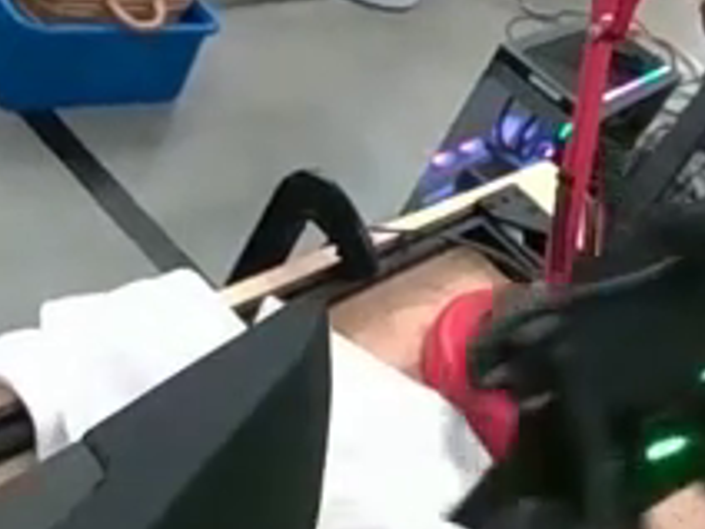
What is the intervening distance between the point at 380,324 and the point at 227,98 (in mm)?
1799

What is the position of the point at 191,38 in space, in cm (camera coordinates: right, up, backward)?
(-32.6, 46.6, -222.5)

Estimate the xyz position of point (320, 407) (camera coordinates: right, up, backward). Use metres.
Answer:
(-0.003, -0.013, -0.102)

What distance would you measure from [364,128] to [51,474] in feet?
8.38

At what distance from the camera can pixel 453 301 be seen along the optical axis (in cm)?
75.9

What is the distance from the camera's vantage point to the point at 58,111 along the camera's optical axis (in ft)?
7.22

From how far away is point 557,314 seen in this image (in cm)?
39.5

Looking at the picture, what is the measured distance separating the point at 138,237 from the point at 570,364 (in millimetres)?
1716

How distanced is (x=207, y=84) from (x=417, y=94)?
0.60 metres

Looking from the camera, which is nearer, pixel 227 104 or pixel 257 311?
pixel 257 311

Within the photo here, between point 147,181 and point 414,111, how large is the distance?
2.774 feet

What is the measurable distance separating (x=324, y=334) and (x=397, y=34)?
3006mm

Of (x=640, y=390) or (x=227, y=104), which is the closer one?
(x=640, y=390)

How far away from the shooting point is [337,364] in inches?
27.37

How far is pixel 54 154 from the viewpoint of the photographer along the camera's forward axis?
6.930 ft

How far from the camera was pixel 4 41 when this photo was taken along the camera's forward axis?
205.3 cm

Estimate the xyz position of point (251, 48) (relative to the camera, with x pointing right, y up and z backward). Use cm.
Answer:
(-24.5, 53.5, -266.1)

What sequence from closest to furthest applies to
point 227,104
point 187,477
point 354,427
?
point 187,477, point 354,427, point 227,104

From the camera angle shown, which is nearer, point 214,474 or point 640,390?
point 214,474

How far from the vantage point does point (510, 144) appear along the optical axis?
1986mm

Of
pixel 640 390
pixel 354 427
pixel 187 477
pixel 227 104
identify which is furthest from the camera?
pixel 227 104

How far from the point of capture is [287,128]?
248.3cm

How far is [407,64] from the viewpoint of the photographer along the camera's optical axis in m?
2.92
